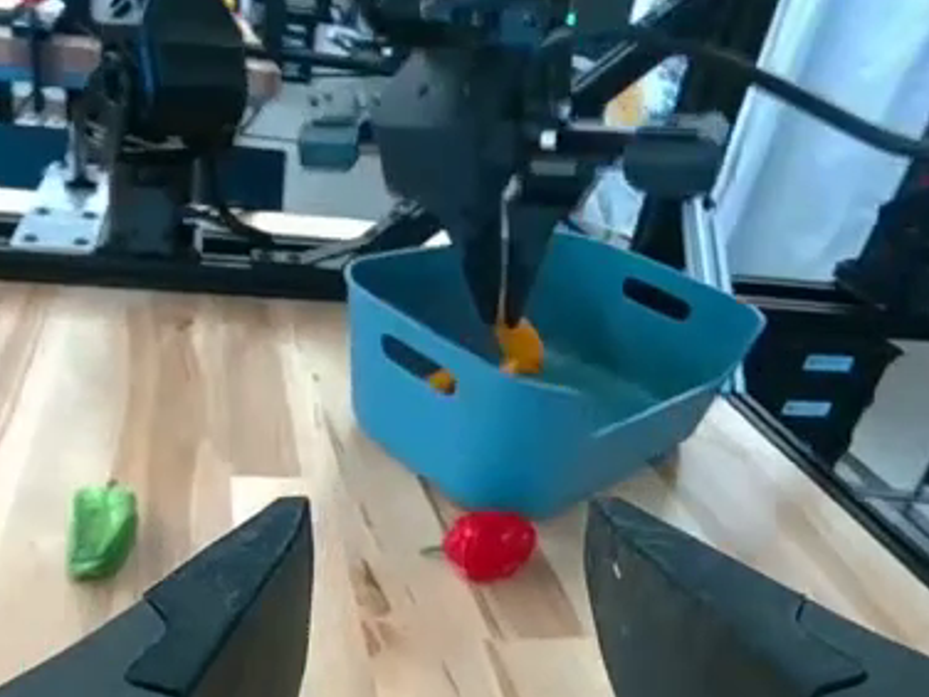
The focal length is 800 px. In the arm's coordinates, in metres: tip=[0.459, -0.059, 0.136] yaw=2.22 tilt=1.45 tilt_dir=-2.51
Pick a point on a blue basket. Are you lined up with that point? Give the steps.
Blue basket: pixel (520, 443)
Where the gripper would land if lowered straight down: below the image
Offset right in the image ≈ 0.057 m
Offset up in the image ≈ 0.193 m
Image right, in the arm's axes = (cos(yaw), sin(yaw)) = (cos(2.22), sin(2.22)) = (-0.605, 0.797)
Image up, in the arm's axes = (-sin(yaw), cos(yaw)) = (-0.797, -0.605)
Move = offset right × image right + offset up × image up = 0.057 × (-0.605, 0.797) + 0.193 × (-0.797, -0.605) = (-0.188, -0.071) m
Goal = tip + move = (0.459, -0.059) + (-0.188, -0.071) = (0.271, -0.130) m
Distance to move = √((-0.188)² + (-0.071)²) = 0.201 m
Lined up (within 0.02 m)? 0.201 ≥ 0.02, so no
